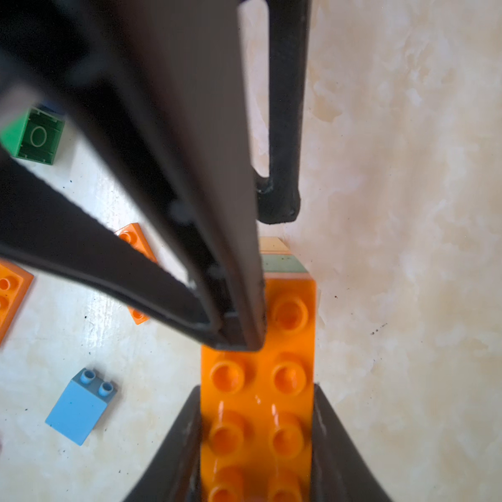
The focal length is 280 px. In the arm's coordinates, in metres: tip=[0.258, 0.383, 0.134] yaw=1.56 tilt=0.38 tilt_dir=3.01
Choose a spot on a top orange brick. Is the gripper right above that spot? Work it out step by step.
Top orange brick: pixel (258, 412)
Where the gripper would land: (254, 402)
Offset right in the image ≈ 0.000 m
Offset up in the image ≈ 0.011 m, ignoring height (the point only appears below the landing spot because of the viewpoint)
Image right, in the arm's axes = (cos(yaw), sin(yaw)) = (cos(1.56), sin(1.56)) = (0.011, 1.000)
Image up, in the arm's axes = (-sin(yaw), cos(yaw)) = (-1.000, 0.011)
Move = offset right * image right + offset up * image up = 0.000 * (0.011, 1.000) + 0.011 * (-1.000, 0.011) = (-0.011, 0.000) m
New position = tip + move = (0.258, 0.383) + (-0.011, 0.000) = (0.247, 0.383) m
Distance to move = sqrt((-0.011)^2 + 0.000^2) = 0.011 m
Lined up (within 0.02 m)? 0.011 < 0.02, so yes
